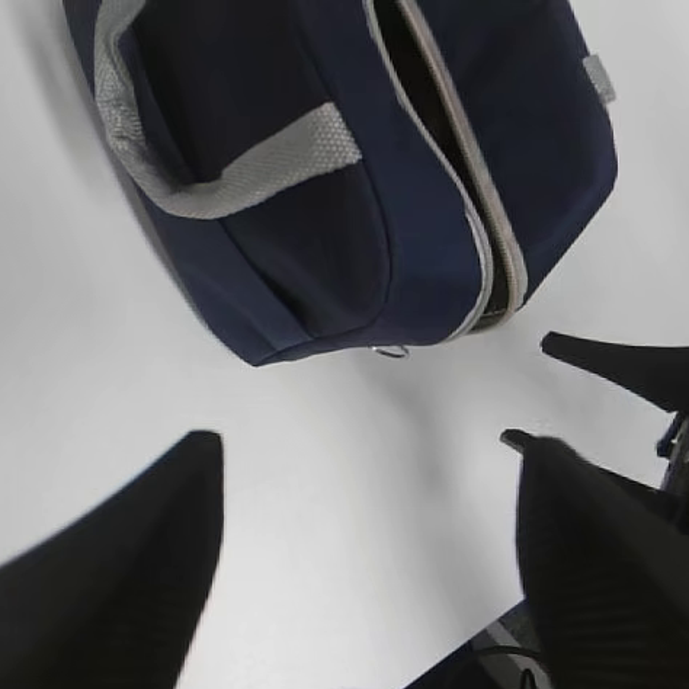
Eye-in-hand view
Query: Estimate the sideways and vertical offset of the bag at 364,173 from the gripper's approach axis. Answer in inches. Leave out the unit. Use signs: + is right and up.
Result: -0.1, 1.5
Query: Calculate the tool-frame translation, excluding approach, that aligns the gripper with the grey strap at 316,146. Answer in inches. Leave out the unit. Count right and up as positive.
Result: -0.7, 1.8
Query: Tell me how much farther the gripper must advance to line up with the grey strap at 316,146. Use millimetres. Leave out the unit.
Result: 114
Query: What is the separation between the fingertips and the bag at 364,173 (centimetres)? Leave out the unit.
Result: 11.6
